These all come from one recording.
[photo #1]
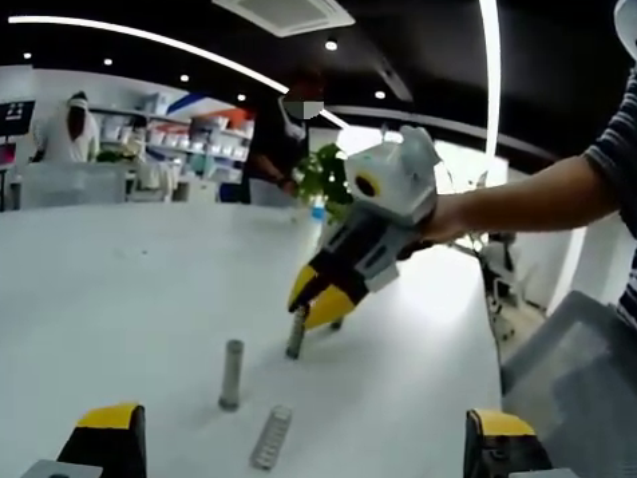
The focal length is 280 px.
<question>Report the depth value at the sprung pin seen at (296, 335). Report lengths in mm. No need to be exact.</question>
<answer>Approximately 259 millimeters.</answer>
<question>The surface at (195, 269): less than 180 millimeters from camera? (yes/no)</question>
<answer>no</answer>
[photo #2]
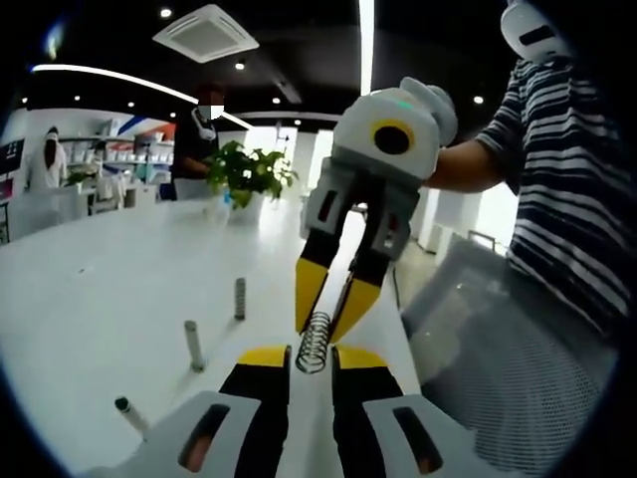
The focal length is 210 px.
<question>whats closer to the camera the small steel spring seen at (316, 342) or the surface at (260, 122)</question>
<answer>The closer one is the small steel spring seen at (316, 342).</answer>
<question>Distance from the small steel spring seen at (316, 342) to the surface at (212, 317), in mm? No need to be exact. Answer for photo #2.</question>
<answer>Somewhere around 191 millimeters.</answer>
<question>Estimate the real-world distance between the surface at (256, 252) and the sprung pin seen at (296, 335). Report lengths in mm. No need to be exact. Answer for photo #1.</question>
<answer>Estimated: 378 millimeters.</answer>
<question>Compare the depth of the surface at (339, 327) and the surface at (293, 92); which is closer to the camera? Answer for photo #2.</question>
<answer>The surface at (339, 327) is closer to the camera.</answer>
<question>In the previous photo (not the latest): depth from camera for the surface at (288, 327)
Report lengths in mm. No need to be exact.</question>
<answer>It's 329 millimeters away.</answer>
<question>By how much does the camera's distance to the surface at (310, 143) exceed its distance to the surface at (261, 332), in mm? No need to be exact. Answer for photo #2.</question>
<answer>by 4388 millimeters</answer>
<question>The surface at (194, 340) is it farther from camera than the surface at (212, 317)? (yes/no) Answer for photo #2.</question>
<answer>no</answer>
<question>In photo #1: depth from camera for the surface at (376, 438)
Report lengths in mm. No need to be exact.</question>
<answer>It's 179 millimeters away.</answer>
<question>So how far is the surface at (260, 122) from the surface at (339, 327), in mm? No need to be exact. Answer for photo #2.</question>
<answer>It's about 6018 millimeters.</answer>
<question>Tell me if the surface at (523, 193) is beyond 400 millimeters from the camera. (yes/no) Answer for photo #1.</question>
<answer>no</answer>
